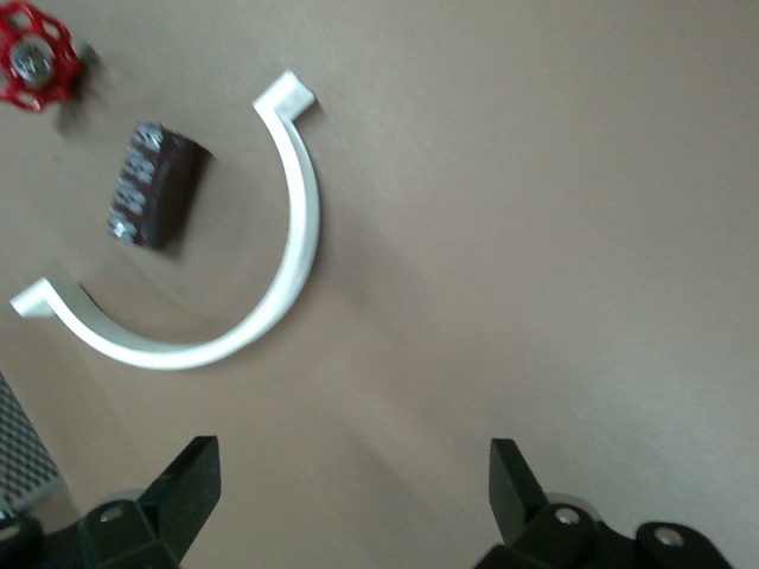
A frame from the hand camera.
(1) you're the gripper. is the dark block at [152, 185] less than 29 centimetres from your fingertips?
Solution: yes
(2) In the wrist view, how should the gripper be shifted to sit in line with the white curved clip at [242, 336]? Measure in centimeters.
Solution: left 6 centimetres, up 3 centimetres
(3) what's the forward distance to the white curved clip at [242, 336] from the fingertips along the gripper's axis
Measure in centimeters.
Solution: 7 centimetres
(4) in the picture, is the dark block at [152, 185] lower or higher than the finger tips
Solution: higher
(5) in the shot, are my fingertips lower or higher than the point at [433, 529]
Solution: higher
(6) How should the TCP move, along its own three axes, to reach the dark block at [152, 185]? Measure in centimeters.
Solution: left 11 centimetres, up 11 centimetres, forward 7 centimetres
